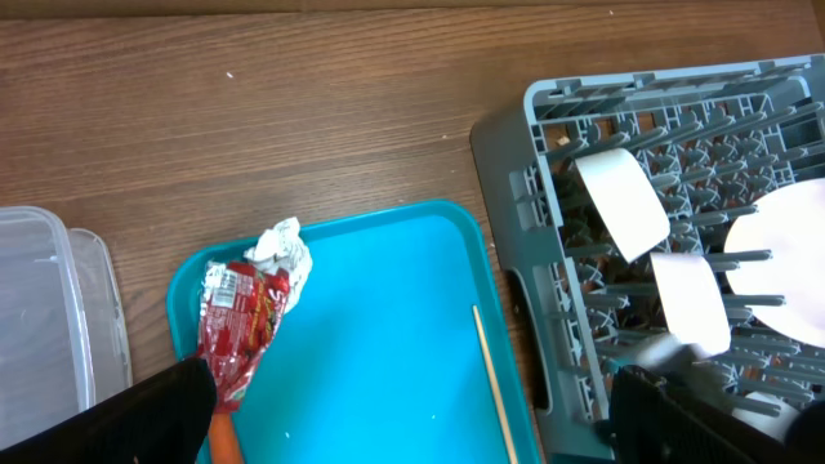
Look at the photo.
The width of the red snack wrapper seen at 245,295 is 0.06 metres.
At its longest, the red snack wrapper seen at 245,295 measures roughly 0.12 metres.
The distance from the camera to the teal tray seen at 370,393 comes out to 0.40 metres.
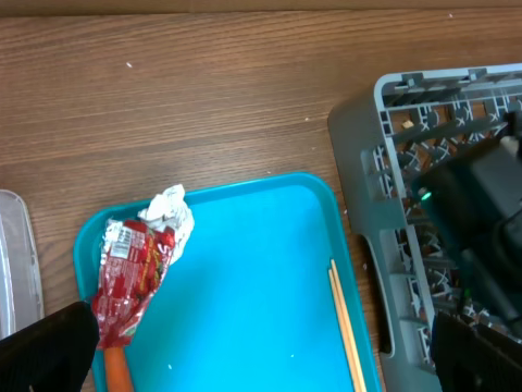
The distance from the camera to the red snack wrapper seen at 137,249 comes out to 0.36 metres.
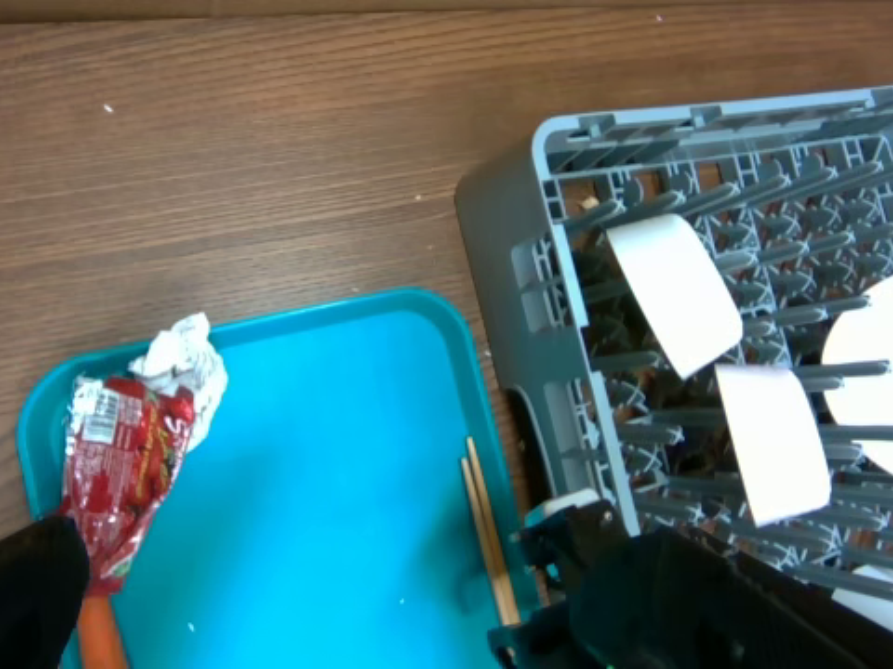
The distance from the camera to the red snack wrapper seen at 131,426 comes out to 0.35 metres.
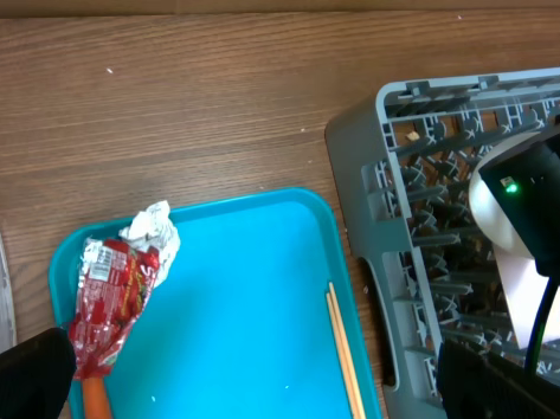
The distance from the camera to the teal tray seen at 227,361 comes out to 0.41 metres.
